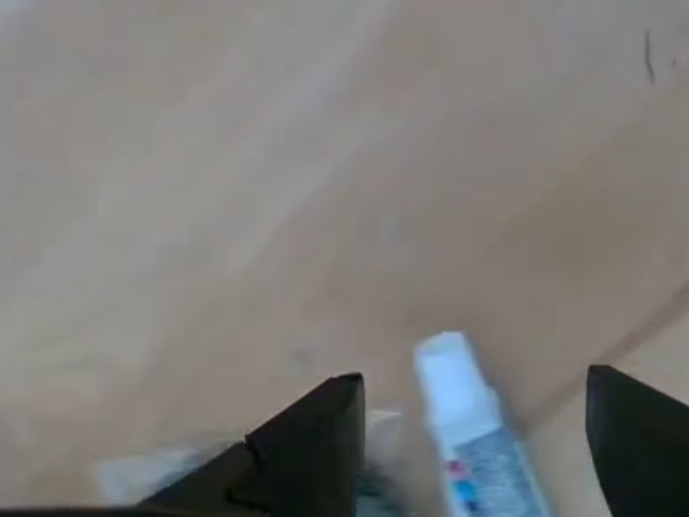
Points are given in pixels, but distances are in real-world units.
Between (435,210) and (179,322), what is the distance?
3.47 inches

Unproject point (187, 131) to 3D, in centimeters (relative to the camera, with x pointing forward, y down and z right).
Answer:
(17.5, -3.6, -4.5)

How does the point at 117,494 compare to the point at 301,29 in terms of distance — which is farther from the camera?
the point at 117,494

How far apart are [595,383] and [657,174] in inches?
3.31

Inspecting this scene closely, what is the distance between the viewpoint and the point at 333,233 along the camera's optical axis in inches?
6.83

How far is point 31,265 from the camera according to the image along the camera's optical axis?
0.195m

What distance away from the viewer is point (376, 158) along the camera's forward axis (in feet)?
0.546

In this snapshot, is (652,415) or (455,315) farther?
(455,315)

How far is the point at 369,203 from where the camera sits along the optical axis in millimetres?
169

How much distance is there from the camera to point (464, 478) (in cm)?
16.7

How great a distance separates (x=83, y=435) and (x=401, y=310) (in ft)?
0.390

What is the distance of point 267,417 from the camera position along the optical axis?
19.1 cm

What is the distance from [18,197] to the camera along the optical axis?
7.48 inches

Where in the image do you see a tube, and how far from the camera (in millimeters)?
[489, 483], 166 millimeters

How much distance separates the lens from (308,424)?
0.263 ft

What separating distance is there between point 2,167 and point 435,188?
0.428 ft

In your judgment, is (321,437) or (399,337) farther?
(399,337)

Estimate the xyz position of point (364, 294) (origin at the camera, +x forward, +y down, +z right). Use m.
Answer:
(0.176, 0.011, 0.006)
